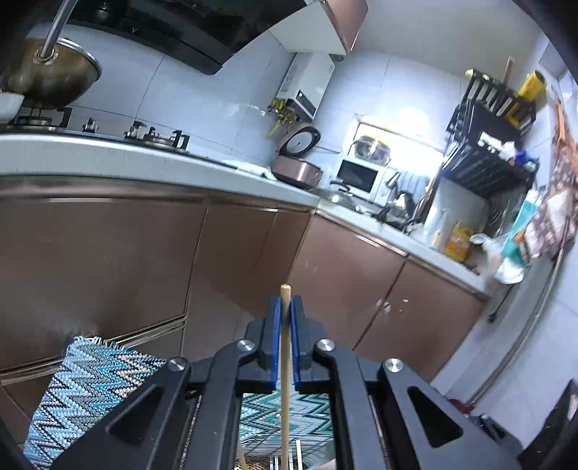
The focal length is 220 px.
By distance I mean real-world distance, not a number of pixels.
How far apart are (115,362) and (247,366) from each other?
37.5 cm

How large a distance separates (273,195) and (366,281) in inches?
21.37

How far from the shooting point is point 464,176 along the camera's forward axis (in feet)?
3.06

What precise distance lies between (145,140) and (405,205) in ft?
4.32

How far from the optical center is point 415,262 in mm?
782

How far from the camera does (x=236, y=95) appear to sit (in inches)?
37.30

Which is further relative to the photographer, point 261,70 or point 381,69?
point 381,69

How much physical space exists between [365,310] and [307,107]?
1250 millimetres

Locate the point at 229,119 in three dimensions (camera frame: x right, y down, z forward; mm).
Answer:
(-297, -646, 1002)

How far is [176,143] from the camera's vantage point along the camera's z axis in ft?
1.67

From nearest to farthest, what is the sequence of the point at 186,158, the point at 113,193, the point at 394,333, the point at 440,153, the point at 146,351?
the point at 113,193 → the point at 186,158 → the point at 146,351 → the point at 394,333 → the point at 440,153

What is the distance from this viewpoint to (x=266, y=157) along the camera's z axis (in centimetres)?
139.8

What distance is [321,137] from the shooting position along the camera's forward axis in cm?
147.6

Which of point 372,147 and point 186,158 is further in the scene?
point 372,147

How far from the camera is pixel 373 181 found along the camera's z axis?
1303 mm

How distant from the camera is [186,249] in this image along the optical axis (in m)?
0.44

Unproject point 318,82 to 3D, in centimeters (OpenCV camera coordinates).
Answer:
(22.2, -109.3, 120.9)

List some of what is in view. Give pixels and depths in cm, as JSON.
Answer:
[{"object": "wooden chopstick", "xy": [284, 379], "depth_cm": 11.1}, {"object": "white counter", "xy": [145, 155], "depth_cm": 26.4}]
